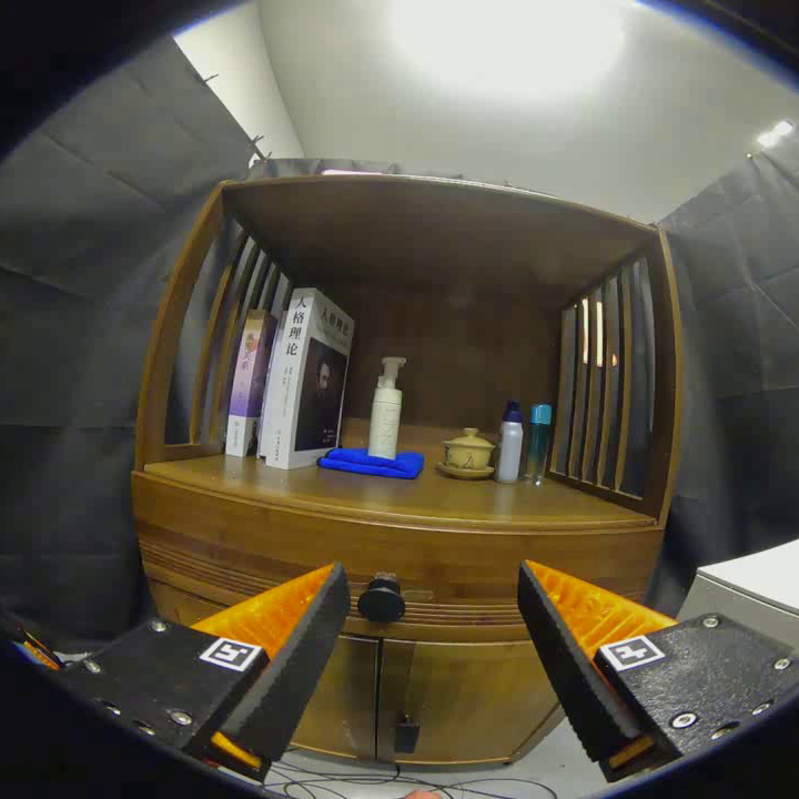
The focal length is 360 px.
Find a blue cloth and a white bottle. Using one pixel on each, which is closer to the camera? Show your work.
Blue cloth: pixel (341, 458), depth ≈ 48.4 cm
White bottle: pixel (385, 395), depth ≈ 54.2 cm
Comparison: 48.4 < 54.2
Closer: blue cloth
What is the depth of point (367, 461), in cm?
48.8
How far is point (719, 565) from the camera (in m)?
0.415
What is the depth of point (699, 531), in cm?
87.7
